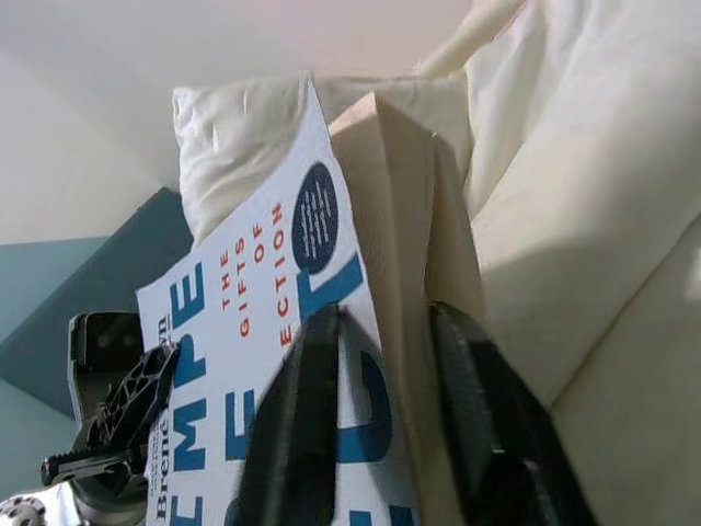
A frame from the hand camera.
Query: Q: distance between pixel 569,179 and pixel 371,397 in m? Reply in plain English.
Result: Around 0.177 meters, point to point.
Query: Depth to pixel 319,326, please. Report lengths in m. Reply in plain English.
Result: That's 0.095 meters.
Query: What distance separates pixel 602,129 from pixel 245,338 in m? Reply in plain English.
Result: 0.207 meters
